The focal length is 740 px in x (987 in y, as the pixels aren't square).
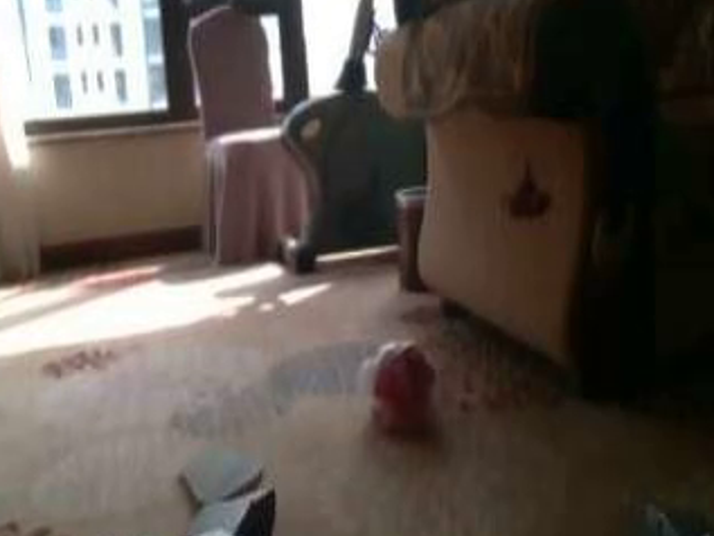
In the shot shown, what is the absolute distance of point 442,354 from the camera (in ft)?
6.28

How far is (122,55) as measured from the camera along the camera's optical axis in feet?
12.44

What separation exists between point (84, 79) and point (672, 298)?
3089 mm

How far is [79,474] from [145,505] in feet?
0.73

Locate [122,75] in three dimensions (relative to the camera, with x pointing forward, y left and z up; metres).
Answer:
(3.801, 1.173, 0.729)

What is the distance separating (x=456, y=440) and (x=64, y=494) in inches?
29.08

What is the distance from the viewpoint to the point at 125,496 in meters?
1.36

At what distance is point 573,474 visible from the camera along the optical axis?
4.113 feet

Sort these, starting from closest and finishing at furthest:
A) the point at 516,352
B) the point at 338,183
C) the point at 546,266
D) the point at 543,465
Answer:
the point at 543,465 < the point at 546,266 < the point at 516,352 < the point at 338,183

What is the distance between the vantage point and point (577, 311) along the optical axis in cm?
150.8

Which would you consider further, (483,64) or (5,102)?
(5,102)

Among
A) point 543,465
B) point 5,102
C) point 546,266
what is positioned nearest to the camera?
point 543,465

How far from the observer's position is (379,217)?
320.9 cm

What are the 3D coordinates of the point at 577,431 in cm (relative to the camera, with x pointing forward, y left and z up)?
(140.1, -43.3, -23.9)

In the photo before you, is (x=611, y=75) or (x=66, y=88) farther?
(x=66, y=88)

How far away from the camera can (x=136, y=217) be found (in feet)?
12.27

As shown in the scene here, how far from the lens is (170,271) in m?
3.28

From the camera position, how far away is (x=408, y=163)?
322.5 centimetres

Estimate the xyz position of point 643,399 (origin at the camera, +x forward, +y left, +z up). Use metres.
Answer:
(1.501, -0.604, -0.209)

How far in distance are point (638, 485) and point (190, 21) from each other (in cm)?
320.6

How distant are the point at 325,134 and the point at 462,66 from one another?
1.55 metres

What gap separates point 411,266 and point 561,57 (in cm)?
118.0

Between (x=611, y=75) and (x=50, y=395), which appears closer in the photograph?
(x=611, y=75)
